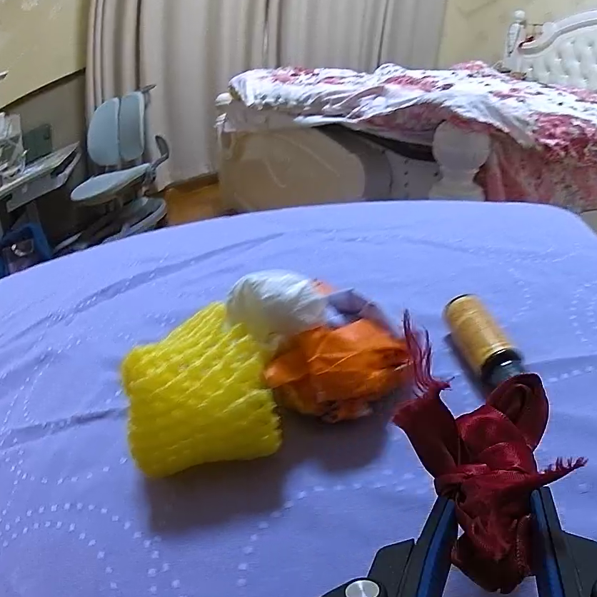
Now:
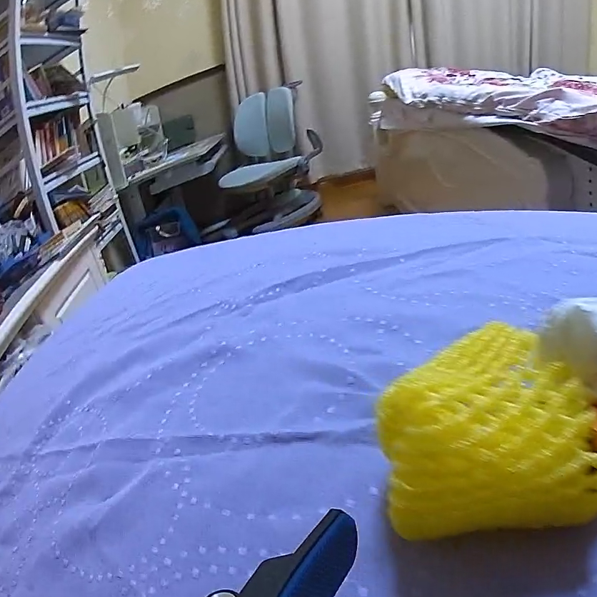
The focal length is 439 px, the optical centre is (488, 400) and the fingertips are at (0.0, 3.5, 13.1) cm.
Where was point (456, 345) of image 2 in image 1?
[186, 323]
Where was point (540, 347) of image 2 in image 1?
[227, 314]
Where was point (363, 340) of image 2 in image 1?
[149, 333]
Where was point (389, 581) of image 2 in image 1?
[146, 516]
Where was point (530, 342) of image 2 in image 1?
[223, 312]
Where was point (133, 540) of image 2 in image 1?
out of view
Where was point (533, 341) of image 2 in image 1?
[224, 311]
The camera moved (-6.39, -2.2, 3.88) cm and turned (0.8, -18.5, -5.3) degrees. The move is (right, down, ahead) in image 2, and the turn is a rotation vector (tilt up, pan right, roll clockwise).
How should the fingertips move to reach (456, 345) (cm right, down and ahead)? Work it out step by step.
Match in image 1: (186, 323)
Lens distortion: too large to triangulate
Estimated depth ≈ 15.5 cm
Right of the camera = (x - centre x) × depth / focal length = (456 - 488) × 15.5 / 439 = -1.1 cm
Down from the camera = (y - centre y) × depth / focal length = (345 - 400) × 15.5 / 439 = -1.9 cm
Offset = (right, down, depth) - fingertips = (-1.1, -1.9, 15.5) - (0.0, 3.5, 13.1) = (-1.1, -5.4, 2.4) cm
If I closed now, would that point be between the fingertips? no
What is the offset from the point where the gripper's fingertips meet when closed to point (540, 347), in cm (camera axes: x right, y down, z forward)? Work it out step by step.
Match in image 1: (227, 314)
Lens distortion: too large to triangulate
Estimated depth ≈ 13.7 cm
Right of the camera = (x - centre x) × depth / focal length = (540 - 488) × 13.7 / 439 = 1.6 cm
Down from the camera = (y - centre y) × depth / focal length = (347 - 400) × 13.7 / 439 = -1.7 cm
Offset = (right, down, depth) - fingertips = (1.6, -1.7, 13.7) - (0.0, 3.5, 13.1) = (1.6, -5.2, 0.6) cm
If I closed now, would that point be between the fingertips? no
